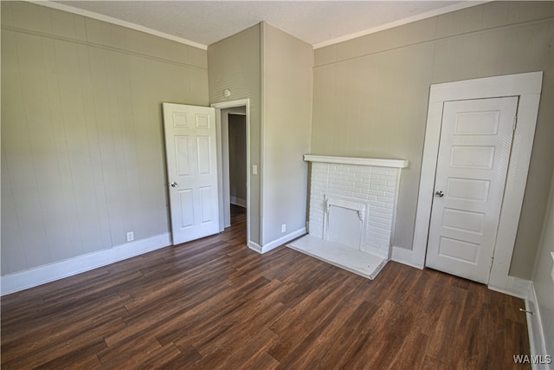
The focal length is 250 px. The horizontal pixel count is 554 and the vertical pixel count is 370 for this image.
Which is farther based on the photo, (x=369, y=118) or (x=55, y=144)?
(x=369, y=118)

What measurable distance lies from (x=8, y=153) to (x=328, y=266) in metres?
3.50

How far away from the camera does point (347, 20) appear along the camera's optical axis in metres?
2.80

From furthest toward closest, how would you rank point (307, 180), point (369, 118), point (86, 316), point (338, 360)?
point (307, 180), point (369, 118), point (86, 316), point (338, 360)

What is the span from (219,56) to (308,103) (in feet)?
4.66

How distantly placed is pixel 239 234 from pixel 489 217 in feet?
10.5

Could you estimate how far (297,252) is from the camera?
135 inches

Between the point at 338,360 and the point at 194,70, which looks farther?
the point at 194,70

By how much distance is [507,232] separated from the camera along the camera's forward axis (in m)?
2.45

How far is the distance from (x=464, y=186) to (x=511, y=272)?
3.09 ft

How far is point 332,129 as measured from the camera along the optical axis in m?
3.56

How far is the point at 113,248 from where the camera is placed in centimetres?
312

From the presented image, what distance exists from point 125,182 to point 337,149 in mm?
2832

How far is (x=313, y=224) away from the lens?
390 centimetres

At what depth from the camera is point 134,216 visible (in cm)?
325

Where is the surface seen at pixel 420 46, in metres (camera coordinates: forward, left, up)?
(2.74, -1.58, 1.53)

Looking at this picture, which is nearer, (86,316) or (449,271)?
(86,316)

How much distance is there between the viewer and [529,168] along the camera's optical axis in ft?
7.48

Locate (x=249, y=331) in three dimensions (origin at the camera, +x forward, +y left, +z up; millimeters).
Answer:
(2025, 222, -1193)

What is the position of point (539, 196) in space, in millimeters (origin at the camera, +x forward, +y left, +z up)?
(2273, -2405, -103)

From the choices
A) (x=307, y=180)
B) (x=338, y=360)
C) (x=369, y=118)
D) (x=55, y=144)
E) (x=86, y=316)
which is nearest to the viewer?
(x=338, y=360)

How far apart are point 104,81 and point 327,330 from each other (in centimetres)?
345

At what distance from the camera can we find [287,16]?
276cm
